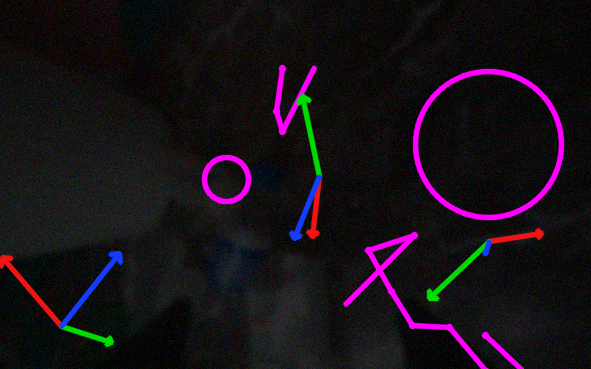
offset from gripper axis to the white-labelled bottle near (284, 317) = Left 0.4 centimetres, then down 4.8 centimetres
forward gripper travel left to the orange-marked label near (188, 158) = 16.9 centimetres
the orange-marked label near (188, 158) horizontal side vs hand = Left
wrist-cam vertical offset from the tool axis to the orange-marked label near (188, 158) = Up 1.2 centimetres
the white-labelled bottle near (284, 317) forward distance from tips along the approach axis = 2.9 centimetres
